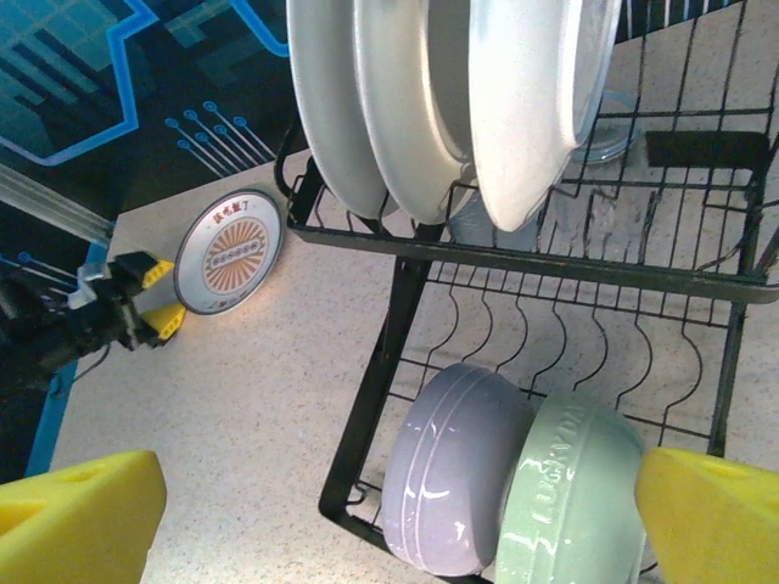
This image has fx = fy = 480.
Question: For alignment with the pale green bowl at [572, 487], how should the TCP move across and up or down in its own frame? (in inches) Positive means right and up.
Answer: +3.8, -5.4

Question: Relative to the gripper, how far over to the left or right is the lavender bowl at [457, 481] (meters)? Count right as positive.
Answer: +0.039

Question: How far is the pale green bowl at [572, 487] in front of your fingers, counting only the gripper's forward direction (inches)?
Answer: 4.7

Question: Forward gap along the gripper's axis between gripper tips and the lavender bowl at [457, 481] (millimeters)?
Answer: 145

